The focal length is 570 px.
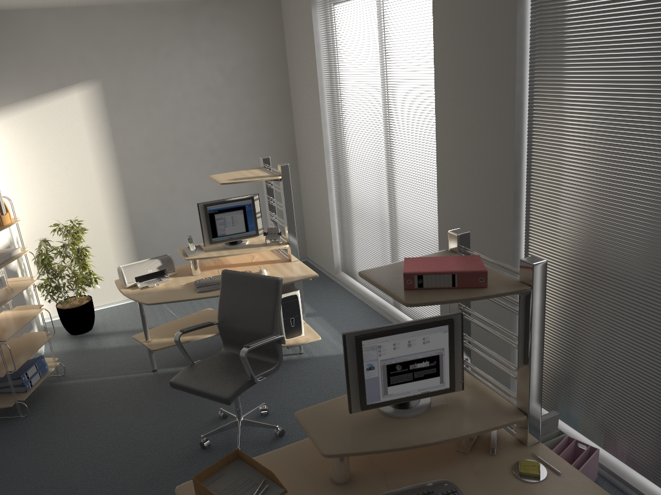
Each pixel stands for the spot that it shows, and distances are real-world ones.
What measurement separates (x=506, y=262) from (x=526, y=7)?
59.0 inches

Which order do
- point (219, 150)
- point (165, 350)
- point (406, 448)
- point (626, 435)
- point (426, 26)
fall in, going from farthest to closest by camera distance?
point (219, 150) > point (165, 350) > point (426, 26) > point (626, 435) > point (406, 448)

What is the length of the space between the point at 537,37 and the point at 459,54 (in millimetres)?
602

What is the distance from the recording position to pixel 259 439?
380 cm

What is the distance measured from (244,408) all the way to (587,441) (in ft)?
7.46

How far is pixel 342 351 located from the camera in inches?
190

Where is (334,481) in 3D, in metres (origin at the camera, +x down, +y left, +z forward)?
(0.95, -0.01, 2.33)

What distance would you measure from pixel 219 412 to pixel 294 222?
163 centimetres

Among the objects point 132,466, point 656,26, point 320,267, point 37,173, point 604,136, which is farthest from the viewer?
point 320,267

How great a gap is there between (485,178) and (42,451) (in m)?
3.47

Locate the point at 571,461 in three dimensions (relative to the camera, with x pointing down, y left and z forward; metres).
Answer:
(1.22, -1.38, 3.27)

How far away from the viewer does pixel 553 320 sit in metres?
3.46

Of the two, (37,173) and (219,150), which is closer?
(37,173)

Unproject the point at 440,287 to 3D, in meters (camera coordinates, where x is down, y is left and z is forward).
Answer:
(0.15, -0.43, 2.23)

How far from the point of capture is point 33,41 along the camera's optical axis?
5.26 metres

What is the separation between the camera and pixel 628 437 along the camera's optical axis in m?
3.11

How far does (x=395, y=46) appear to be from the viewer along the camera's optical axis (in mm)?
4390

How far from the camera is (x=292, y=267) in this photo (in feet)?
15.5

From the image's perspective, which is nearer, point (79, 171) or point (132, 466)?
point (132, 466)

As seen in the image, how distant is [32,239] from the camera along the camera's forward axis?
5696 millimetres

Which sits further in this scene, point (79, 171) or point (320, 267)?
point (320, 267)

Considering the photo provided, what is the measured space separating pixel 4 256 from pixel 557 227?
3834 mm

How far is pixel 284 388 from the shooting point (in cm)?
436
